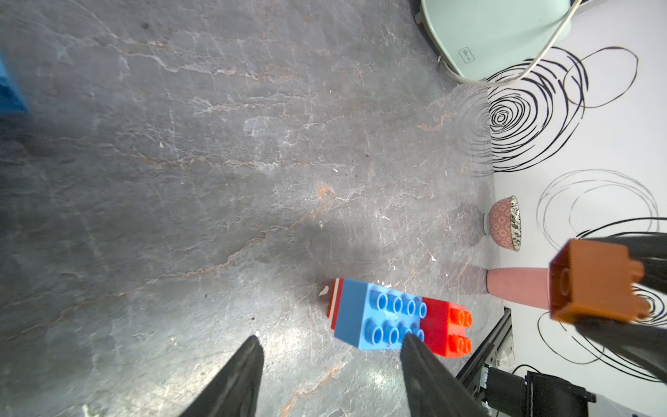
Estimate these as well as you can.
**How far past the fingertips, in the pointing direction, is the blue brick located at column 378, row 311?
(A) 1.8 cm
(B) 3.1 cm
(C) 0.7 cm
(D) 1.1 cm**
B

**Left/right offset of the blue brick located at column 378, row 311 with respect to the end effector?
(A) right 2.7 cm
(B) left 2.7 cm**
A

